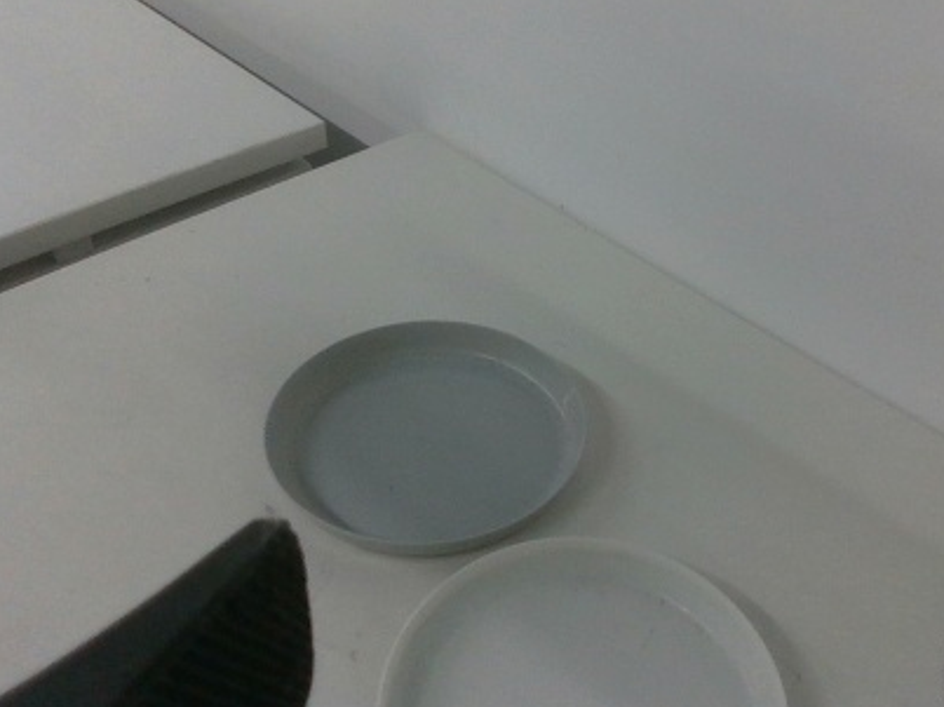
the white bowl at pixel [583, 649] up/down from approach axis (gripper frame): down 0.27 m
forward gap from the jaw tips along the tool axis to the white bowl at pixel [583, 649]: 0.34 m
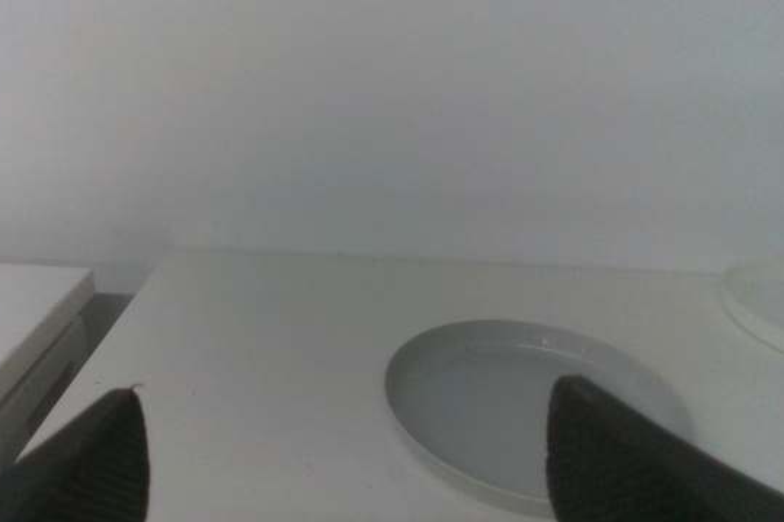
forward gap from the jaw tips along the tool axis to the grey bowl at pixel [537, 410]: 0.27 m
